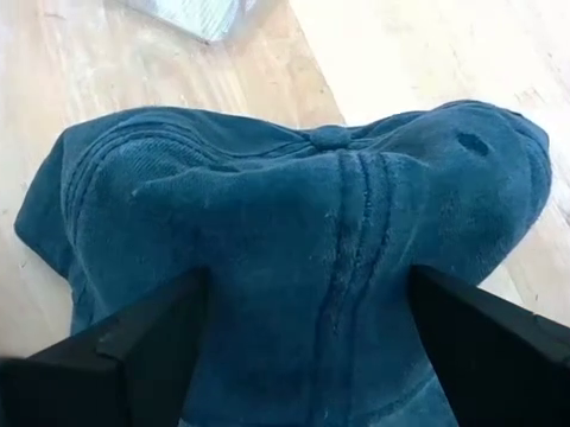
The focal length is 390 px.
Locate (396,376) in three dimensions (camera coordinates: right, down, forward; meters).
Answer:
(0.034, 0.050, 0.117)

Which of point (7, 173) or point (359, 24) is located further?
point (359, 24)

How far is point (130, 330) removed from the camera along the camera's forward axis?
0.218 feet

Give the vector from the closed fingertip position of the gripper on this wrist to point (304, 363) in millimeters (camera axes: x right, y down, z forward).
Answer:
(0, 25, 2)

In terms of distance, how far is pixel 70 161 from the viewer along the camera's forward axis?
11.8 cm

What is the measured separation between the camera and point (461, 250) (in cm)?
10.7

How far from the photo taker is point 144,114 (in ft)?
0.407

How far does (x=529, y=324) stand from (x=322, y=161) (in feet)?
0.182

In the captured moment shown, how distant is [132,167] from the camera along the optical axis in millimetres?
107

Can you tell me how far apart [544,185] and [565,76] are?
18.3cm

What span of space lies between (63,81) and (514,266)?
25.1 cm

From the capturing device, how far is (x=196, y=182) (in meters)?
0.100

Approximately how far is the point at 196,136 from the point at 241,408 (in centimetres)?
8.8

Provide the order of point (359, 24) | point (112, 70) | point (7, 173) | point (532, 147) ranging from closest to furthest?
point (532, 147), point (7, 173), point (112, 70), point (359, 24)

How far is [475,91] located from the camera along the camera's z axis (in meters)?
0.234

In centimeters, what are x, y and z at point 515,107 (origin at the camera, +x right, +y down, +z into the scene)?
(13.8, -6.4, 23.5)

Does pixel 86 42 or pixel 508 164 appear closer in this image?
pixel 508 164

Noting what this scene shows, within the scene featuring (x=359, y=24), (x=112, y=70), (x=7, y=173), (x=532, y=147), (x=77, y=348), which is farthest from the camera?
(x=359, y=24)

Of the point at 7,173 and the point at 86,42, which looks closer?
the point at 7,173

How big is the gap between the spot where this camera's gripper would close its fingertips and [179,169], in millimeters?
48

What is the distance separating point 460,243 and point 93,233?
104 mm

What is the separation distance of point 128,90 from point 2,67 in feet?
0.215

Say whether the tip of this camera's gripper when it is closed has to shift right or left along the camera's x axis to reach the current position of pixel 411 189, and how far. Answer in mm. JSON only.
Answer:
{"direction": "right", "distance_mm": 26}

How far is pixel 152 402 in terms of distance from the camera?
2.72 inches

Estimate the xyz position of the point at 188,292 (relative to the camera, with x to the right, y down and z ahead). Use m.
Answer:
(-0.022, 0.018, 0.086)

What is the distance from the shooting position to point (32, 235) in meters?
0.153

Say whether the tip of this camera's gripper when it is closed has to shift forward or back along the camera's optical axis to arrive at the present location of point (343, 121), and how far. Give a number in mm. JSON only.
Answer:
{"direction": "forward", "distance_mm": 103}
